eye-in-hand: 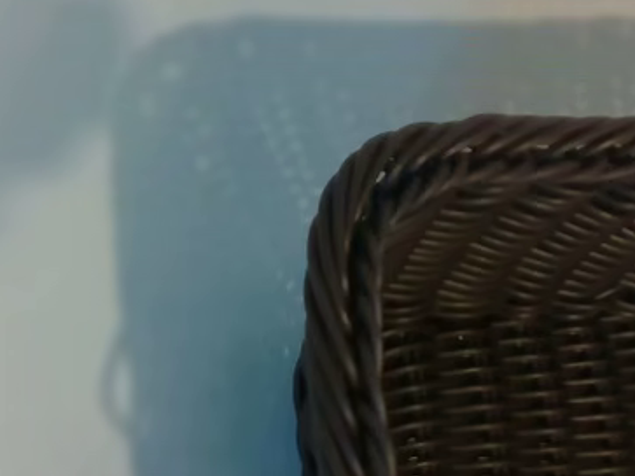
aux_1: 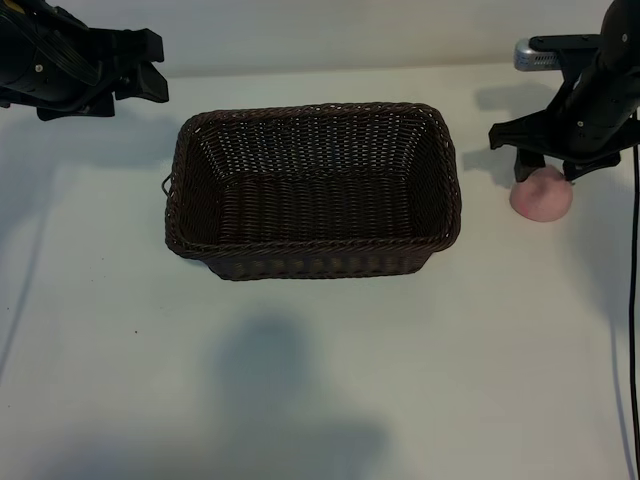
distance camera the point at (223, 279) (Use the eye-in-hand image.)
The distance from the camera to the point at (223, 279) is 384 mm.
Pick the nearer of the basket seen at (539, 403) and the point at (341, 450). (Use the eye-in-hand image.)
Out of the basket seen at (539, 403) and the point at (341, 450), closest to the camera is the point at (341, 450).
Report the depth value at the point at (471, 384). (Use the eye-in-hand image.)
From where the picture was taken, the point at (471, 384) is about 385 mm away.
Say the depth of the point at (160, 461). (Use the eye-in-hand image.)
Along the camera's viewing axis, the point at (160, 461) is 357 mm out.
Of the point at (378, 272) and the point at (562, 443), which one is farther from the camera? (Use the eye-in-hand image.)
Between the point at (562, 443) and the point at (378, 272), the object deeper in the scene is the point at (562, 443).
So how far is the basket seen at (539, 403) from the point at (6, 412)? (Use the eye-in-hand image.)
The distance from the basket seen at (539, 403) to the point at (6, 412) is 221 mm.
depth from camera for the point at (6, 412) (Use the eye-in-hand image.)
The distance from the camera to the point at (6, 412) comes out to 347 mm.
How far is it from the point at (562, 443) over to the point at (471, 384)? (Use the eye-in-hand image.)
The distance from the point at (562, 443) to the point at (471, 384) is 46 mm.
